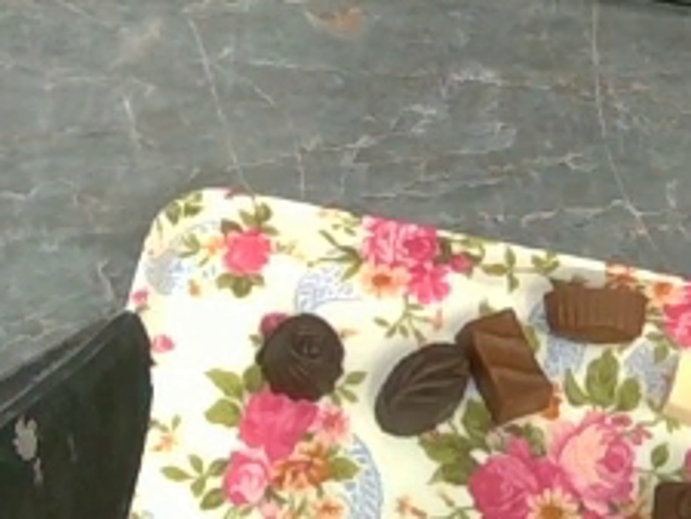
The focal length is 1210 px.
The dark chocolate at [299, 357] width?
about 27 mm
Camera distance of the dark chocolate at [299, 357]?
about 396 mm
